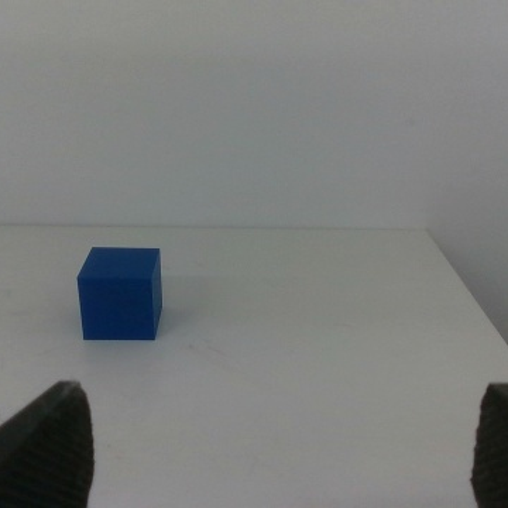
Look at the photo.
Operator: Does the blue cube @ (x=120, y=289) lie left or right of the jaws?
Robot: Left for the blue cube @ (x=120, y=289).
Operator: remaining gripper advance to the blue cube @ (x=120, y=289) (m)?
Robot: Estimated 0.308 m.
